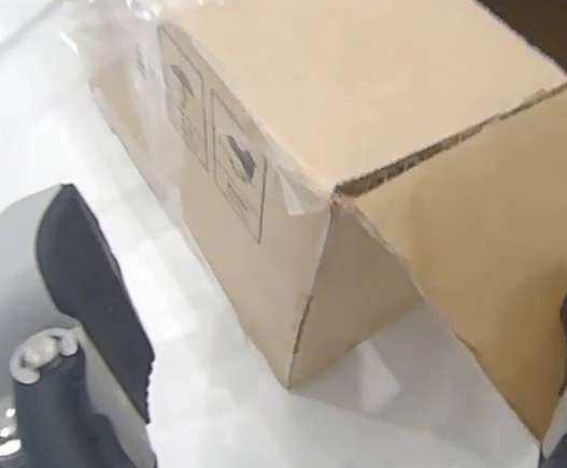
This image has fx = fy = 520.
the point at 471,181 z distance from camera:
5.3 inches.
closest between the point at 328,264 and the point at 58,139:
The point at 328,264.
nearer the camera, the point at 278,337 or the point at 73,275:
The point at 73,275.
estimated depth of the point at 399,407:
10.2 inches.
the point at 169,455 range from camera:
9.7 inches.
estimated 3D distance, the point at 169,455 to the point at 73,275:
6.9 inches.
